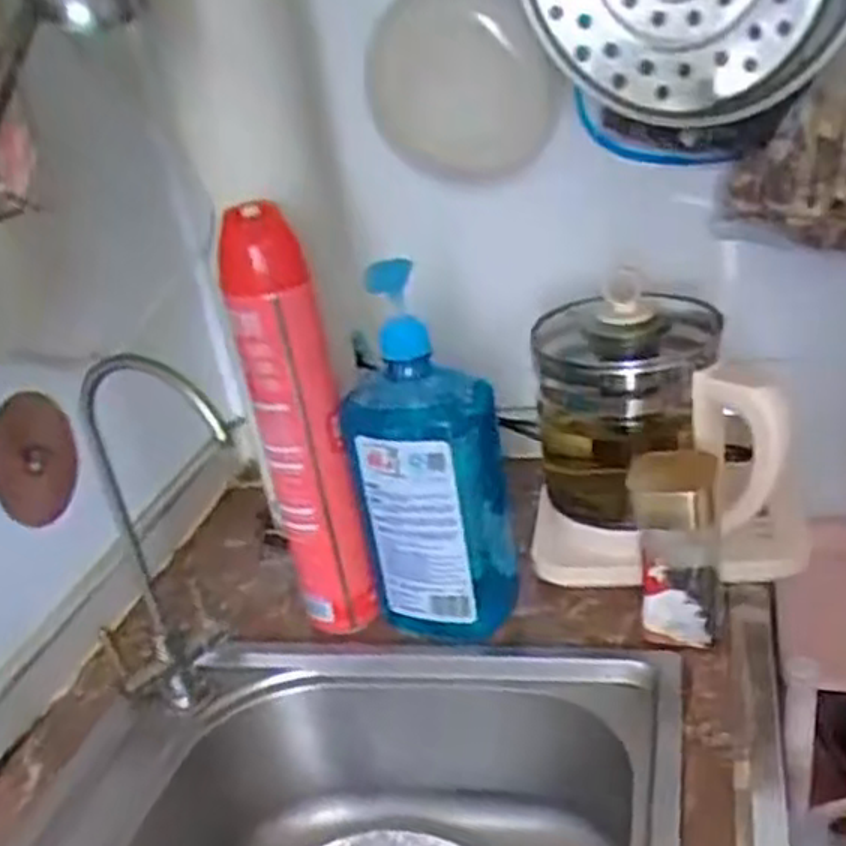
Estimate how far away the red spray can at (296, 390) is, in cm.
73.9
